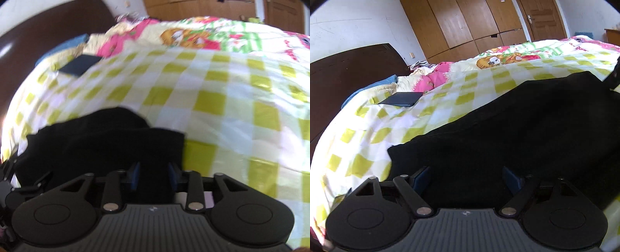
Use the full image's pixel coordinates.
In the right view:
Measured from the camera, the yellow-and-white checked bedspread located at <445, 93> is 18.3 inches away.
Measured from the camera, the point at <482, 18> is 64.8 inches away.
Measured from the camera, the point at <490, 76> is 17.6 inches away.
Measured from the camera, the point at <389, 56> is 44.4 inches away.
